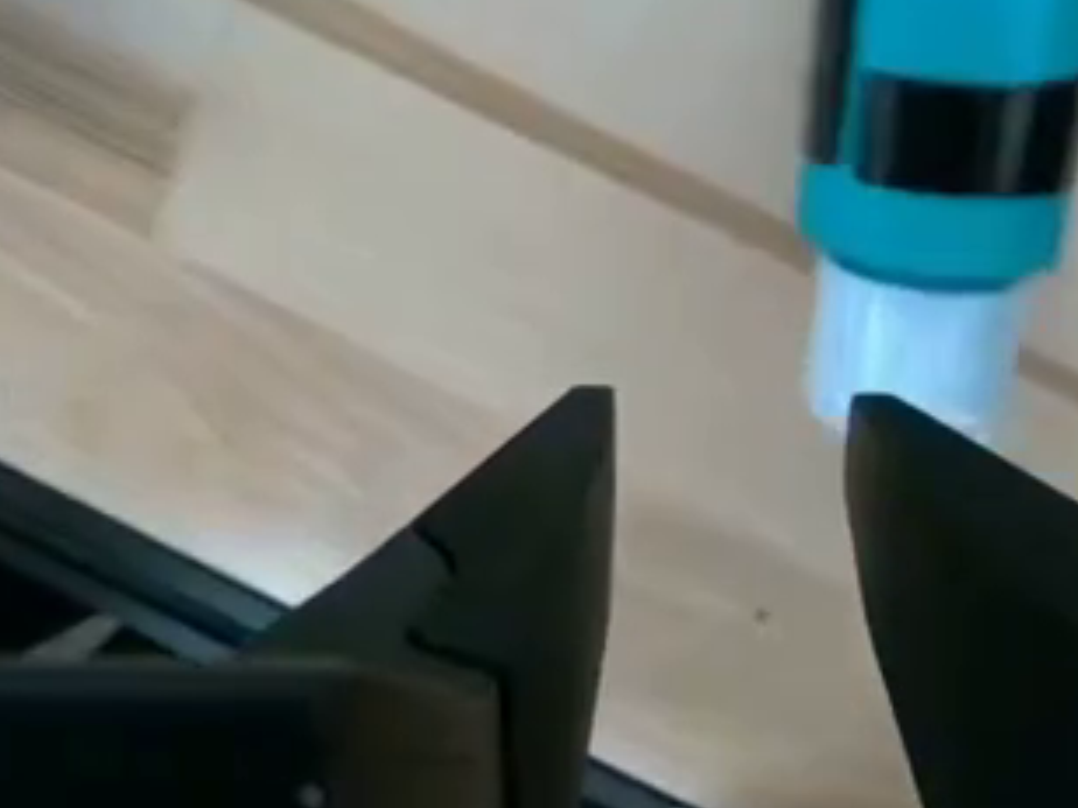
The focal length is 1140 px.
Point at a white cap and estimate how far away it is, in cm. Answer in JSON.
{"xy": [911, 341], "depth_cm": 13.9}
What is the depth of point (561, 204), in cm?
17.1
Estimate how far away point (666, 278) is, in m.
0.172
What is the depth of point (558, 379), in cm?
18.0
